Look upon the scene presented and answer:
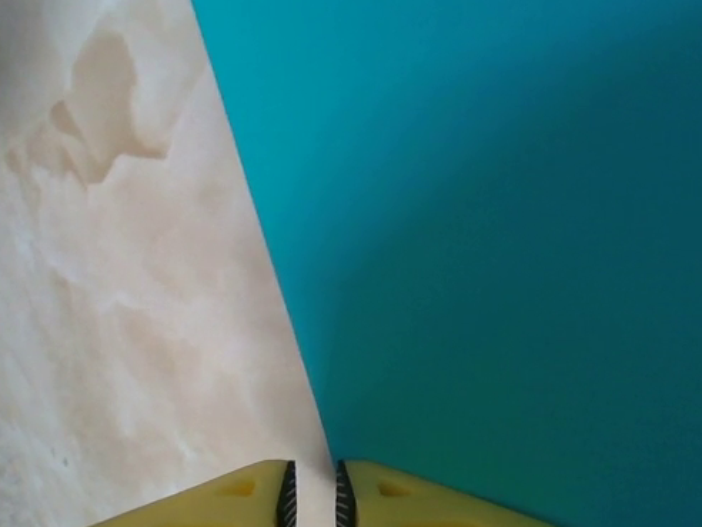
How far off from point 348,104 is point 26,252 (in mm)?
134

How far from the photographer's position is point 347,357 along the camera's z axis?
80mm

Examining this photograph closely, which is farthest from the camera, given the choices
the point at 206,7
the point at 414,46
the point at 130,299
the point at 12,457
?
the point at 12,457

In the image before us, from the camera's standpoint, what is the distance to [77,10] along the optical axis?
11.0 centimetres

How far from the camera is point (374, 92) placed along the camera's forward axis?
65 mm

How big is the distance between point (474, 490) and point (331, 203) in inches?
1.63

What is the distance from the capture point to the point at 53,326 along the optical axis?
16.0 cm

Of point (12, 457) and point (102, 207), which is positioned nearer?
point (102, 207)

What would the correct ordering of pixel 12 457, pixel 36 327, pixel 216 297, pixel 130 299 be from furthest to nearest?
pixel 12 457
pixel 36 327
pixel 130 299
pixel 216 297

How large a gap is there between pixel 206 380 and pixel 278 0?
0.075 m

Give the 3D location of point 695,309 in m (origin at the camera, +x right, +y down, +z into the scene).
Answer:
(0.030, 0.004, 0.051)

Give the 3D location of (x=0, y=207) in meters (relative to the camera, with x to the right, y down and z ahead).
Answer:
(-0.107, -0.017, 0.164)

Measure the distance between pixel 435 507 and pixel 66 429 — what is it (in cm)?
14.8

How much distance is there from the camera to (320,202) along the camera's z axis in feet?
0.246

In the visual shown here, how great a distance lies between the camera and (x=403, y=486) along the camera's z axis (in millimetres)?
79

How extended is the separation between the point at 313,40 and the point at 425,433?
0.169 ft

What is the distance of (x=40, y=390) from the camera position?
0.182 m

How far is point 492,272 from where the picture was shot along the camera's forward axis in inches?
2.44

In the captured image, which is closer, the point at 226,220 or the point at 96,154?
the point at 226,220

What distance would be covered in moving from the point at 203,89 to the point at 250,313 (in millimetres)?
39

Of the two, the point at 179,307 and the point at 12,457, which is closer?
the point at 179,307

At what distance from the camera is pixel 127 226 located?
119 millimetres

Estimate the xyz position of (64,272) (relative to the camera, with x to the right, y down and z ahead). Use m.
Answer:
(-0.077, 0.002, 0.145)
